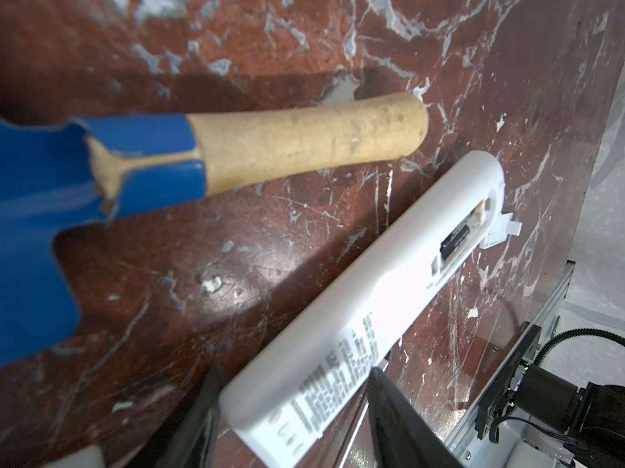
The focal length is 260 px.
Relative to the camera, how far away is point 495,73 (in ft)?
0.57

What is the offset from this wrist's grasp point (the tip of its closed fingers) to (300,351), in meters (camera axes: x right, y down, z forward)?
(0.004, -0.011, 0.002)

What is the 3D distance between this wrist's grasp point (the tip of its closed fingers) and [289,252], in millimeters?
45

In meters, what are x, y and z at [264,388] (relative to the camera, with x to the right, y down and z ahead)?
(-0.017, 0.049, 0.089)

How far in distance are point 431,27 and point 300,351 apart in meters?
0.14

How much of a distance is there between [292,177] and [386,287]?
0.06 meters

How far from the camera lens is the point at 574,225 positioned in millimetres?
485

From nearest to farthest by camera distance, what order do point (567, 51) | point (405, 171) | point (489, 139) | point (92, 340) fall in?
point (92, 340)
point (405, 171)
point (489, 139)
point (567, 51)

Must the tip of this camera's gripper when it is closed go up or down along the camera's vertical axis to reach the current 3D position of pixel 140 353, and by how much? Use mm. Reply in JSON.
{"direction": "up", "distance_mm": 17}

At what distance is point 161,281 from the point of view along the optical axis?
0.244 ft

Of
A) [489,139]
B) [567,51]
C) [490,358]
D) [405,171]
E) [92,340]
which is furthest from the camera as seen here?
[490,358]

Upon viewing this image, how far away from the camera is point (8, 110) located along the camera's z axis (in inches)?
1.87

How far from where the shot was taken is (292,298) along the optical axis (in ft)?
0.36

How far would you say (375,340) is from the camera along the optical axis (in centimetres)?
12.0

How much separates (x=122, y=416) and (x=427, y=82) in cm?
17.6

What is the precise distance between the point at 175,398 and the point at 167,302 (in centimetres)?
3.4

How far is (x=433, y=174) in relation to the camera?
0.518 ft

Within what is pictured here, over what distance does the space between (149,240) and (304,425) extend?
89 mm

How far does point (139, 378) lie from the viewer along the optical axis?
3.02 inches

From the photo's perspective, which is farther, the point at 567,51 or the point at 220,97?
the point at 567,51

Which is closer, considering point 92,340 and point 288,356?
point 92,340

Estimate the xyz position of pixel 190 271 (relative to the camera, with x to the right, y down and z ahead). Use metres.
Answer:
(-0.038, 0.011, 0.079)

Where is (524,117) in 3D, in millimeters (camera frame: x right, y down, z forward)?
(168, -87, 224)

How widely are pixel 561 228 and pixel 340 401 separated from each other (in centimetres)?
48.0

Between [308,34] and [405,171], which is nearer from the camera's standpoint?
[308,34]

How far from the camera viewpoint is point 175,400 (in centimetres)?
8.7

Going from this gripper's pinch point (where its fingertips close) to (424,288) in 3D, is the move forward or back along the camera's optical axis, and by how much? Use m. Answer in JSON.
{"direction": "forward", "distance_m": 0.045}
